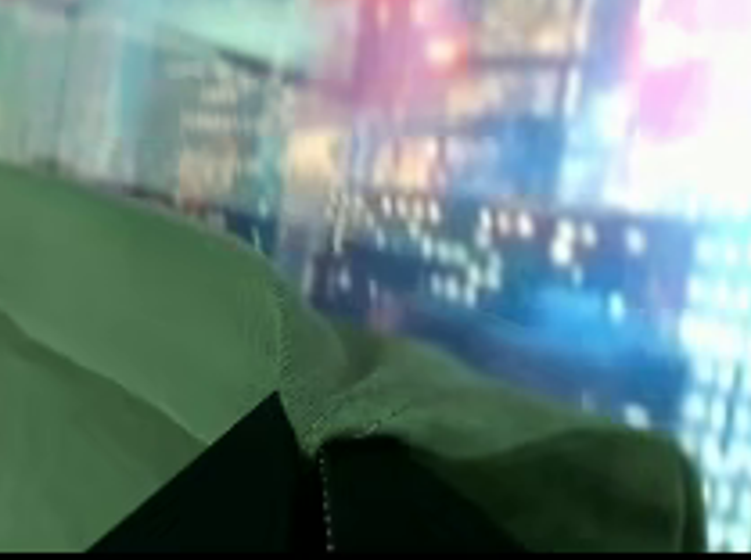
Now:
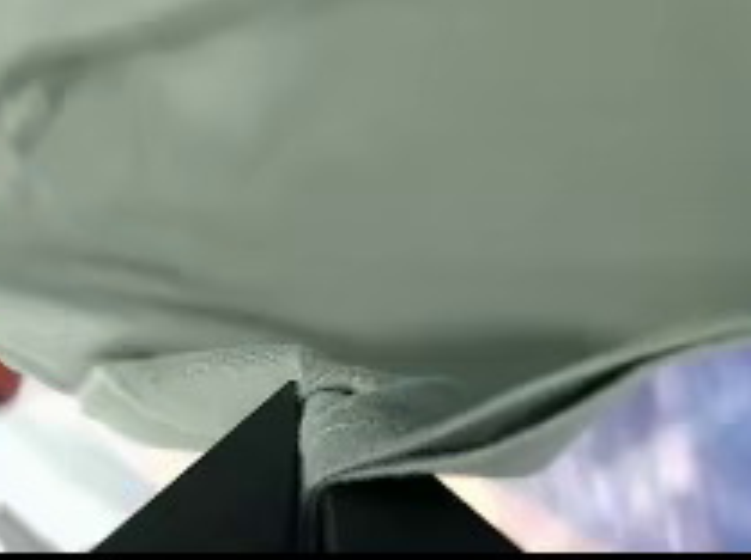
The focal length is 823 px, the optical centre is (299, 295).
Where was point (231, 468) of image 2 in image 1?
on the gripper
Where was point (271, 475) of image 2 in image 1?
on the gripper
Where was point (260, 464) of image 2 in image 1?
on the gripper
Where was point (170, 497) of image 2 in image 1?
on the gripper
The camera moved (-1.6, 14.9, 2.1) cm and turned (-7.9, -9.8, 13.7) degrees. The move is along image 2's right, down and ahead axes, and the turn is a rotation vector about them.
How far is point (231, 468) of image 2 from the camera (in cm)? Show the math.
Match in image 1: it moves with the camera, so can't triangulate
Depth by eye ≈ 14.5 cm
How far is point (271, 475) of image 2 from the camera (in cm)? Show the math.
Match in image 1: it moves with the camera, so can't triangulate
Depth by eye ≈ 14.4 cm
